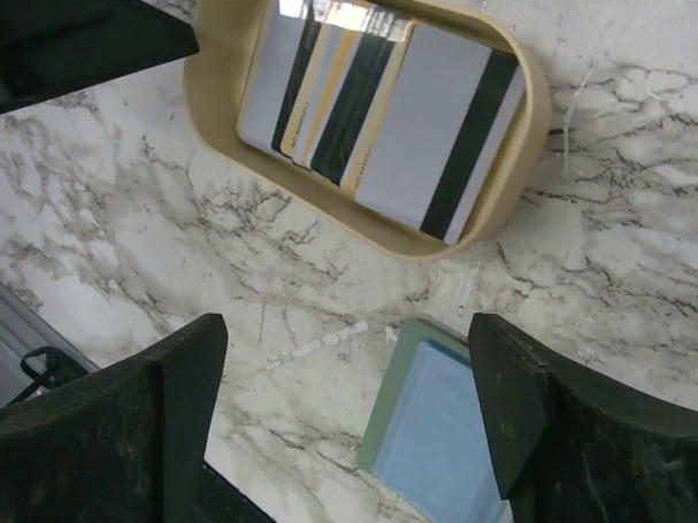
The camera sees pixel (x=31, y=459) at a depth of 6.3 cm.
For pixel (x=307, y=248) versus pixel (x=497, y=279), the deeper object is pixel (x=307, y=248).
In the real scene, pixel (x=431, y=318) and pixel (x=31, y=459) are separated by 21.3 cm, point to point.
In this image, the depth of pixel (x=177, y=483) is roughly 10.9 cm.
A straight line from pixel (x=497, y=279) to pixel (x=307, y=248) would be 11.6 cm long.
The camera sees pixel (x=551, y=44) at a depth of 20.7 cm.
In the real scene, pixel (x=177, y=483) and pixel (x=666, y=86) are separated by 21.1 cm, point to point.
